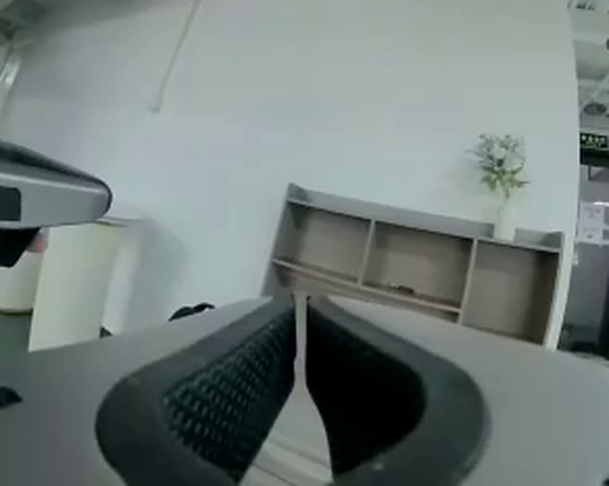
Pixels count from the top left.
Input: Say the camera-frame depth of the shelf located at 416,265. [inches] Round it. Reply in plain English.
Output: The range from the camera to the shelf located at 416,265 is 43 in.
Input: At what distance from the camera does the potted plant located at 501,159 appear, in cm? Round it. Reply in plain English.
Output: From the viewpoint of this photo, the potted plant located at 501,159 is 83 cm away.
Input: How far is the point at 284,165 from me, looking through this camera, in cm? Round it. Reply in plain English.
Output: Along the camera's viewing axis, the point at 284,165 is 127 cm out.
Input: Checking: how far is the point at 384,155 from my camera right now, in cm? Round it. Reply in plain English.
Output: The point at 384,155 has a depth from the camera of 113 cm.
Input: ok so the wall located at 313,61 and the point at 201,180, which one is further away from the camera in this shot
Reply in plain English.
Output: Of the two, the wall located at 313,61 and the point at 201,180, the farther is the point at 201,180.
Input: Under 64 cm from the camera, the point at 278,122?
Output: No
